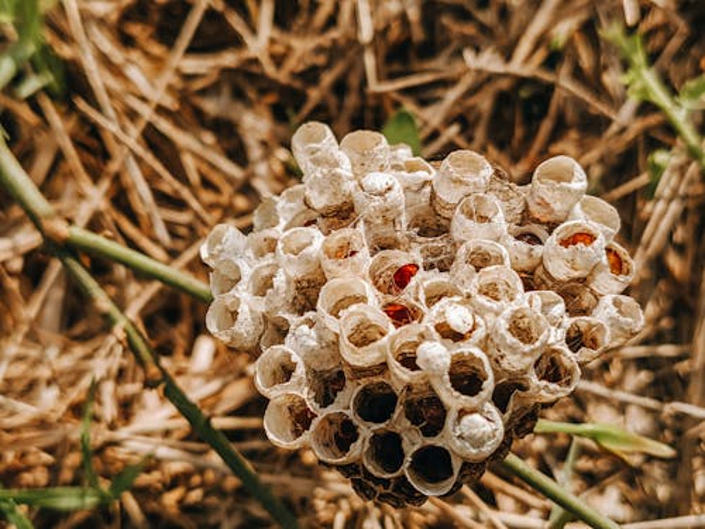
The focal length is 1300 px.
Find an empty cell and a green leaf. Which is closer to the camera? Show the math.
Empty cell: at (364, 336), depth ≈ 12.7 cm
Green leaf: at (609, 438), depth ≈ 15.6 cm
Depths: 12.7 < 15.6
Closer: empty cell
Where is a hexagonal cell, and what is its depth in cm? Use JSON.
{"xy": [278, 370], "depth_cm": 13.2}
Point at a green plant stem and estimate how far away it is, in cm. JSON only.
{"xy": [137, 263], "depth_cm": 15.6}
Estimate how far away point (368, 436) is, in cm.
12.7
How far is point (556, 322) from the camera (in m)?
0.127
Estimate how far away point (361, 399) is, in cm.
12.9
